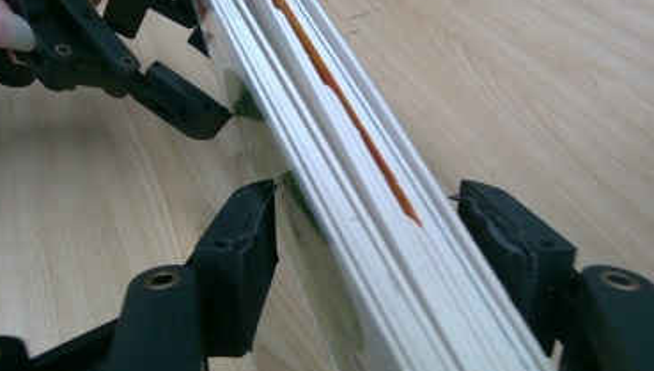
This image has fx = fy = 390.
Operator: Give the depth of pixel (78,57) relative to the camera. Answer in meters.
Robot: 0.152 meters
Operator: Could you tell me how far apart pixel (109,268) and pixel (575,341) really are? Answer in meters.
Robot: 0.199 meters
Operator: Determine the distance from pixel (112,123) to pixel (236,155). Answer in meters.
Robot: 0.091 meters
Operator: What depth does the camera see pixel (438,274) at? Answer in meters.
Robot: 0.068 meters
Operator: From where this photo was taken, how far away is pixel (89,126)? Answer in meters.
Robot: 0.253 meters
